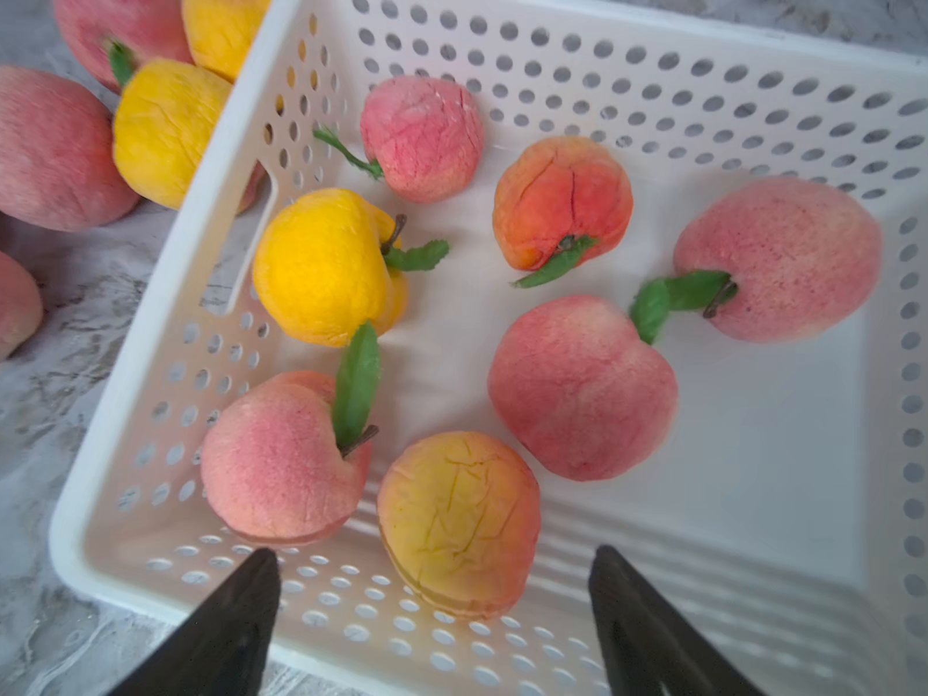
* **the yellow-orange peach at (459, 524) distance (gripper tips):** 0.047 metres
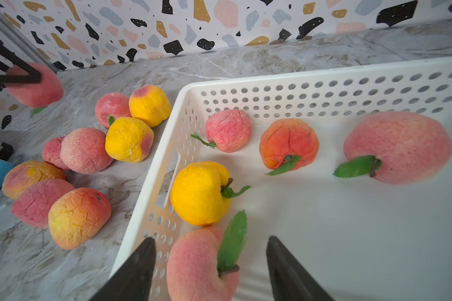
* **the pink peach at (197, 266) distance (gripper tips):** 0.060 metres
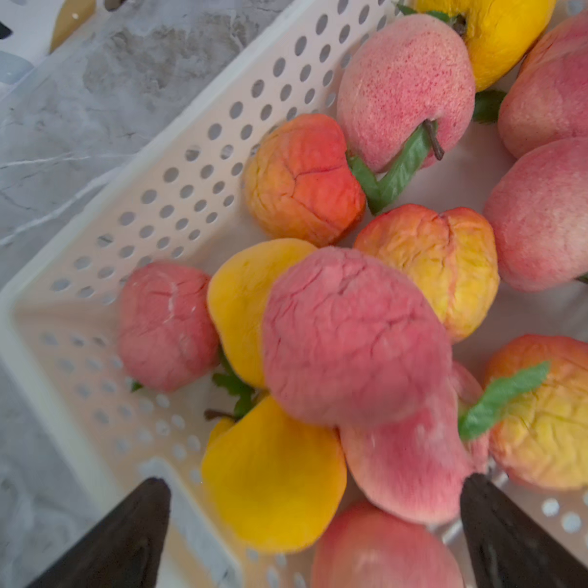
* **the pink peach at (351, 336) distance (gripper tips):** 0.043 metres
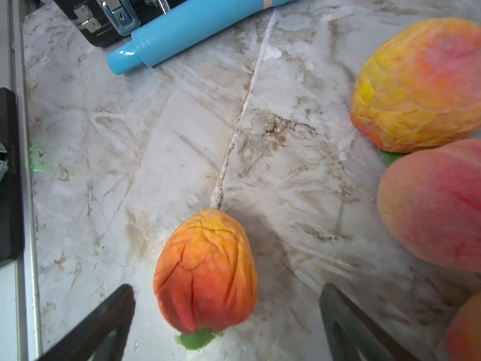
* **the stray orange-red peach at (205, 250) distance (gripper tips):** 0.025 metres
